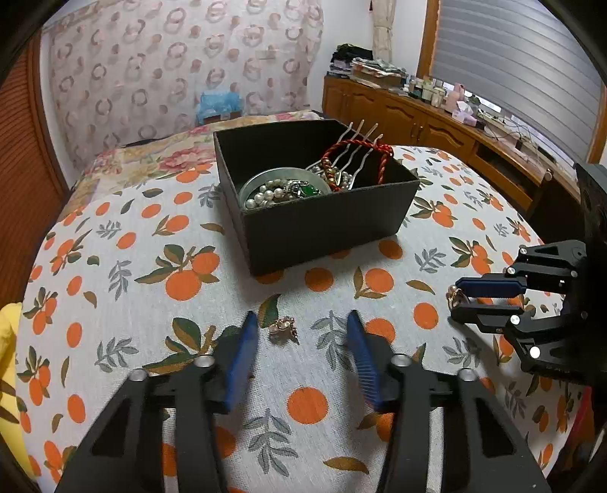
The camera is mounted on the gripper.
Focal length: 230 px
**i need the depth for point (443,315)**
14.4 cm

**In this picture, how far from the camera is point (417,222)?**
20.7 cm

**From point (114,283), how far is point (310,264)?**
15.5 cm

